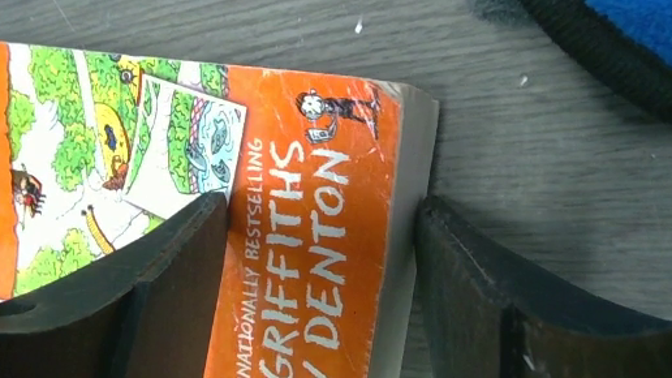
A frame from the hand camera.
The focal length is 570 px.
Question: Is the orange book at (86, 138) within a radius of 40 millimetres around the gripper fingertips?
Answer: No.

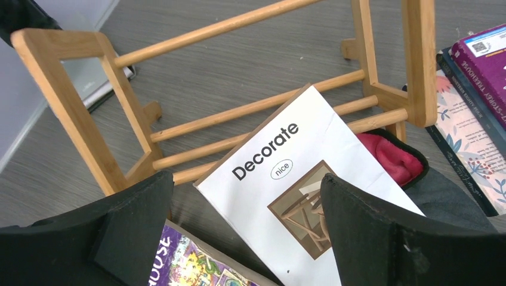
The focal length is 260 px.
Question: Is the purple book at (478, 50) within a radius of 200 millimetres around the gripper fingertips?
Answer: No.

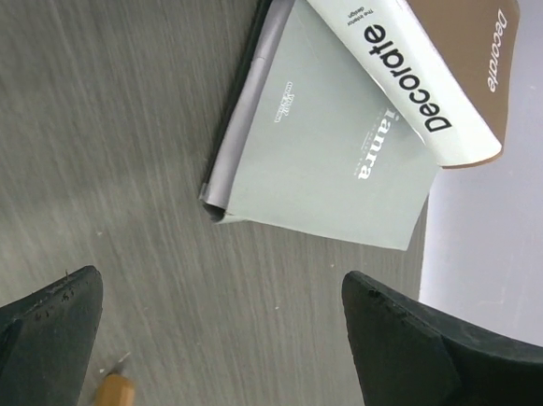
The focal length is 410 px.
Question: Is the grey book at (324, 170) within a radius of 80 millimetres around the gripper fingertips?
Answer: No.

